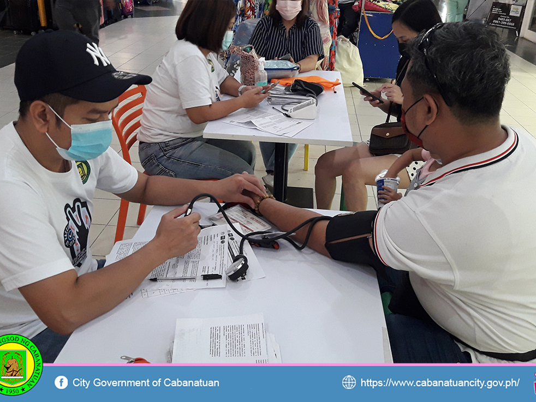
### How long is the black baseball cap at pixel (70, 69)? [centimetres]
Approximately 24.8 cm

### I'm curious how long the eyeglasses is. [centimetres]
Approximately 15.4 cm

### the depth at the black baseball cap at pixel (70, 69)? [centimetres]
Approximately 111.6 cm

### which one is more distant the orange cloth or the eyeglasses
The orange cloth

